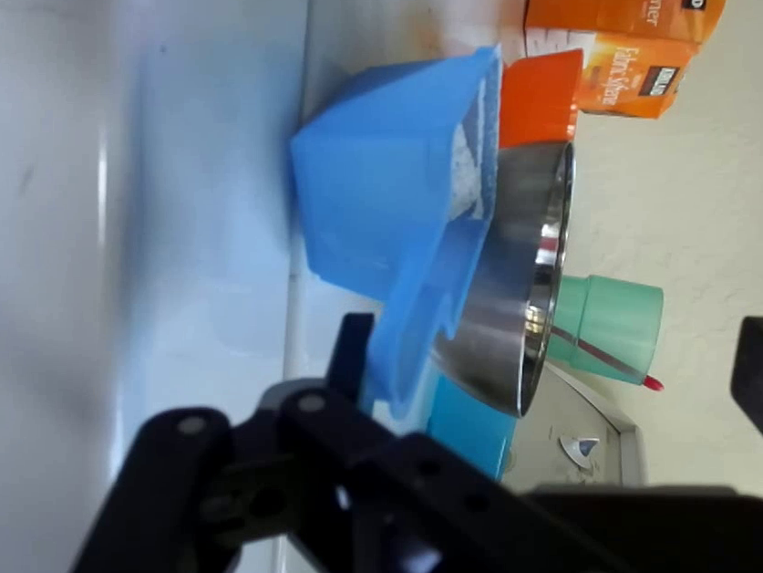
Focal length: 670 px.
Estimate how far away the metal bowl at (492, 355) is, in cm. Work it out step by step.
True size ≈ 10.6 cm
Edge pixels: (475, 396), (561, 142)
Size in pixels = √((561 − 475)² + (396 − 142)²) = 268 px
Distance from the camera = focal length × true size / size in pixels = 670 × 10.6 / 268 = 26.5 cm
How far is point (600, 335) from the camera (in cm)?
54.1
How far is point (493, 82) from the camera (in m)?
0.194
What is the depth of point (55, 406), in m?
0.125
